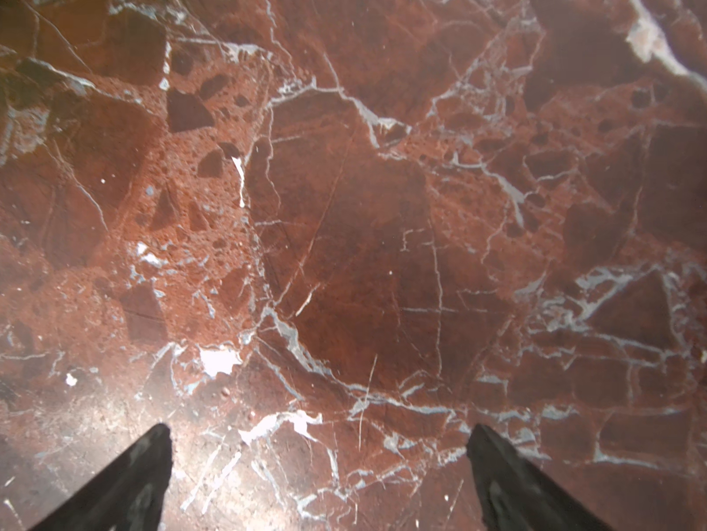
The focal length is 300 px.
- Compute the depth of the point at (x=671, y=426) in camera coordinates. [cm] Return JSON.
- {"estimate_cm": 17.3}
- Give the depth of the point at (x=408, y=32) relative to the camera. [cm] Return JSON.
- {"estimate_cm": 18.0}
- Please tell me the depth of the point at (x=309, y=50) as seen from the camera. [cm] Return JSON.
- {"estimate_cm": 17.2}
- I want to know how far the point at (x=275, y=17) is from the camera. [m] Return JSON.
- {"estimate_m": 0.171}
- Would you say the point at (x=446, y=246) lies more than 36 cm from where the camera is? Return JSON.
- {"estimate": false}
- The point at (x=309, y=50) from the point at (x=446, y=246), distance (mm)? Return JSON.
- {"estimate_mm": 131}
